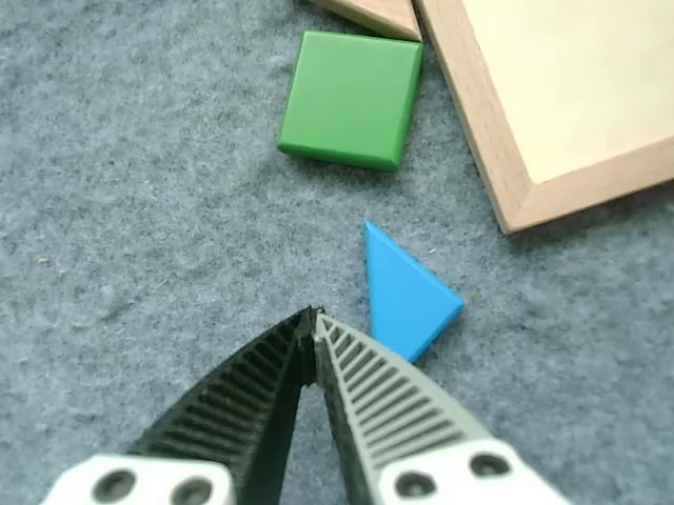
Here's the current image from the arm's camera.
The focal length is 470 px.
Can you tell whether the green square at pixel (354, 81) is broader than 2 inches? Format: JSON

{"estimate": false}

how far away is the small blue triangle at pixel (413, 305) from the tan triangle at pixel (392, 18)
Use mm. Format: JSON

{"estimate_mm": 79}

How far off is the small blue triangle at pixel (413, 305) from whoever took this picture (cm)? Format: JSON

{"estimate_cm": 12.6}

